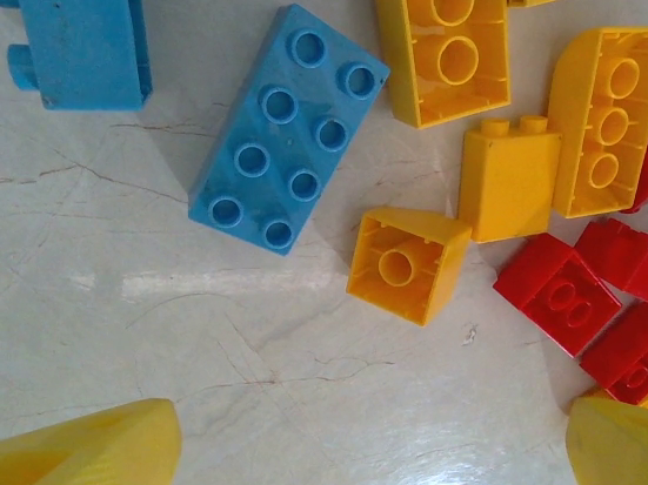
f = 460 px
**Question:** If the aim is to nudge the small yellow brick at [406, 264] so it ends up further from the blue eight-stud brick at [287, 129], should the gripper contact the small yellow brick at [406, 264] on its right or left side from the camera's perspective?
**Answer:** left

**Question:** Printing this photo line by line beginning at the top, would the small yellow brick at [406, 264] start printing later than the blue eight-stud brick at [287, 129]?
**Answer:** yes

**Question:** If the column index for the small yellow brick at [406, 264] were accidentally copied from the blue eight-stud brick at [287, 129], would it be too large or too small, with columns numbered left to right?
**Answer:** too small

